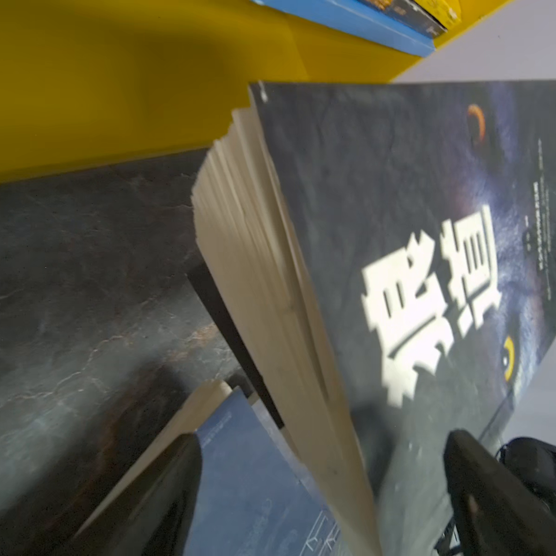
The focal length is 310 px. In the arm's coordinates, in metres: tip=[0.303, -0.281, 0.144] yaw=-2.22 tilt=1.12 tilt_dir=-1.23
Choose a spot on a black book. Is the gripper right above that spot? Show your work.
Black book: pixel (381, 201)
Where the gripper would land: (137, 436)
Offset right in the image ≈ -0.006 m (as if seen from straight overhead; perspective puts the point's pixel right of the landing spot)
Offset up in the image ≈ 0.067 m
Image right, in the arm's axes = (cos(yaw), sin(yaw)) = (cos(-2.22), sin(-2.22)) = (-0.605, -0.797)
Image up, in the arm's axes = (-sin(yaw), cos(yaw)) = (0.797, -0.605)
Move = offset right × image right + offset up × image up = -0.006 × (-0.605, -0.797) + 0.067 × (0.797, -0.605) = (0.057, -0.036) m
Target = tip + move = (0.303, -0.281) + (0.057, -0.036) = (0.360, -0.317) m
Length of the move = √(0.057² + (-0.036)²) = 0.067 m
Lined up (within 0.02 m)? 0.067 ≥ 0.02, so no
